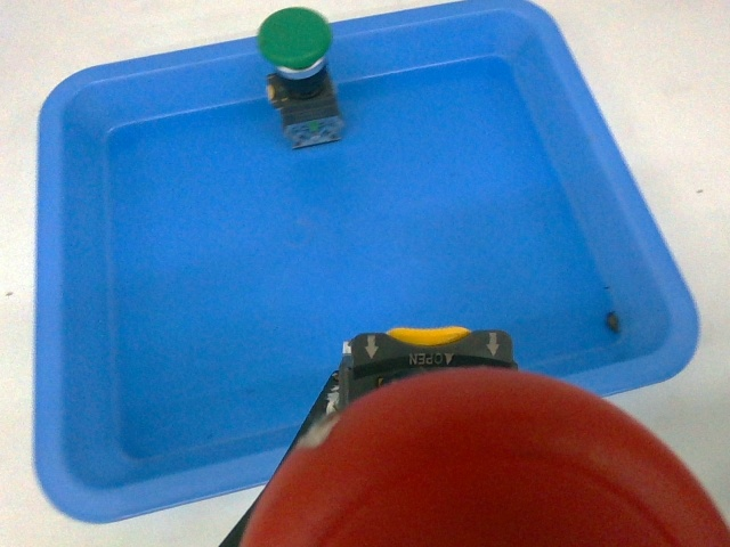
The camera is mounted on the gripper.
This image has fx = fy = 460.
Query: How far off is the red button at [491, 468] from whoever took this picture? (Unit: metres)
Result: 0.061 m
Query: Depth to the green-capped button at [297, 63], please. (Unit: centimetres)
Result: 22.6 cm
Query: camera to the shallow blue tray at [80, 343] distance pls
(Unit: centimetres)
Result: 23.5 cm
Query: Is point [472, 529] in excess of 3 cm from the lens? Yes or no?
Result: yes
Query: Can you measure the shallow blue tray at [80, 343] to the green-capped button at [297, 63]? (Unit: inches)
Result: 7.1 in
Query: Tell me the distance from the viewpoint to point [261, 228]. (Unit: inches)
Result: 10.8 in
